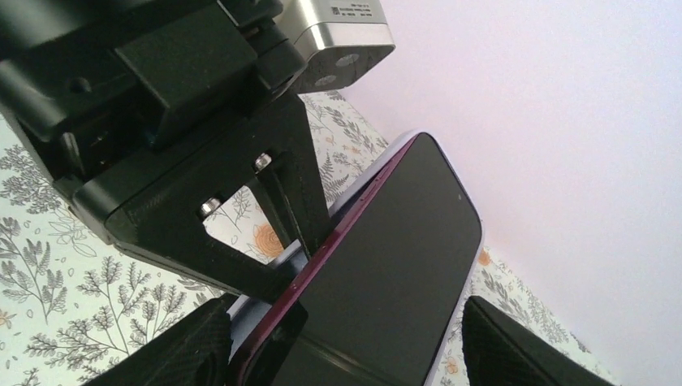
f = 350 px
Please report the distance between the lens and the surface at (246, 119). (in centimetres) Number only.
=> 10
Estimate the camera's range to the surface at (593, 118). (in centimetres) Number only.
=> 37
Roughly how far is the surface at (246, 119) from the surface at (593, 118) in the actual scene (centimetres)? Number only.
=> 40
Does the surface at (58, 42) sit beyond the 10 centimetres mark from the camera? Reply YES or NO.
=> NO.
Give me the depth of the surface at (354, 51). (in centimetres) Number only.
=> 13
